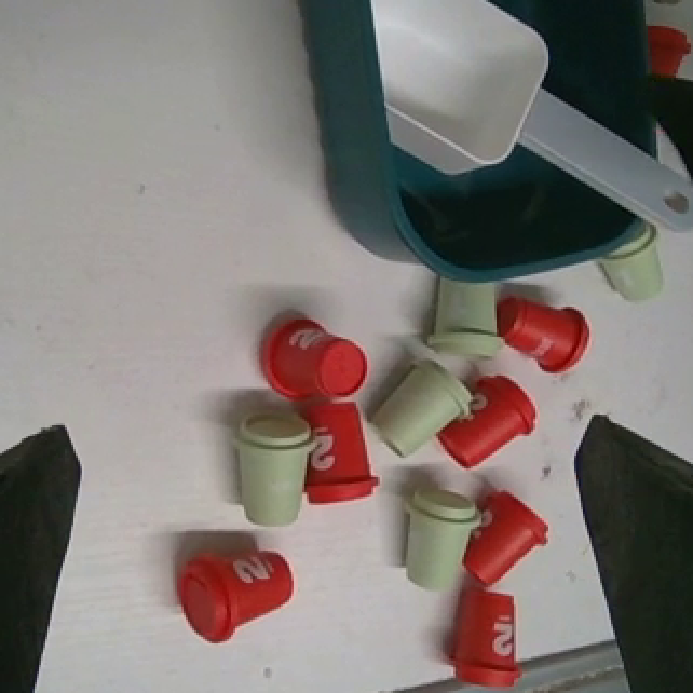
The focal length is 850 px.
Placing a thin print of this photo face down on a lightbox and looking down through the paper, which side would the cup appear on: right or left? Right
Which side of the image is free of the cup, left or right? Right
